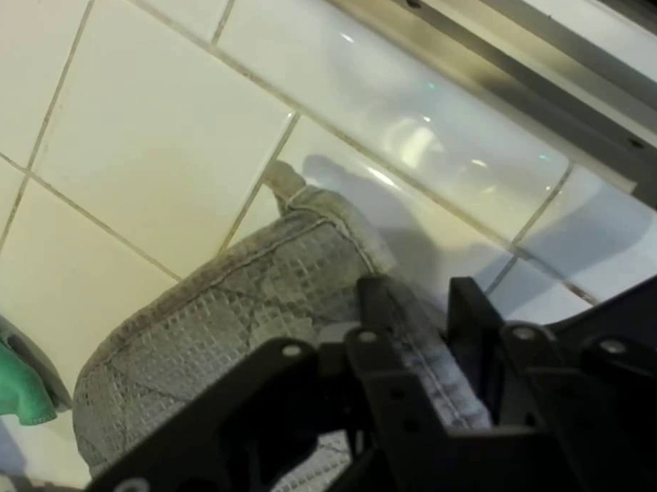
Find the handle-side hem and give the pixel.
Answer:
(358, 227)

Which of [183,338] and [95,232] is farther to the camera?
[95,232]

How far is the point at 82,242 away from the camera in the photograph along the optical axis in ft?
0.918

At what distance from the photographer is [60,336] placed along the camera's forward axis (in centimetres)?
29.8

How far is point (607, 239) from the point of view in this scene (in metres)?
0.217

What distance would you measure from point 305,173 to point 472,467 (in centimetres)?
17.7

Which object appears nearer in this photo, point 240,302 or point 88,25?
point 240,302

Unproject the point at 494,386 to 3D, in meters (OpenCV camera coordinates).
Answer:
(0.042, 0.036, 0.133)

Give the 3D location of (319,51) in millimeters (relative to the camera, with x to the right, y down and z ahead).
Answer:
(-4, -84, 227)

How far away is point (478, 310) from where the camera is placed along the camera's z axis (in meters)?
0.144

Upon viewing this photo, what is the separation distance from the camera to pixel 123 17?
0.807 ft

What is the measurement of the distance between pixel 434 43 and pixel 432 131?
189 mm

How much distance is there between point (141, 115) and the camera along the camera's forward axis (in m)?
0.255

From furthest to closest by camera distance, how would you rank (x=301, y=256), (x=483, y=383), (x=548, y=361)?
(x=301, y=256)
(x=483, y=383)
(x=548, y=361)

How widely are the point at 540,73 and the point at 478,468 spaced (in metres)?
0.277

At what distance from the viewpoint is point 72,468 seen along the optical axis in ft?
1.054

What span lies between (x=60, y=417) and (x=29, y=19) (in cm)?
22.2

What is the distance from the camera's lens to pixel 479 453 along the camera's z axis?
0.290ft
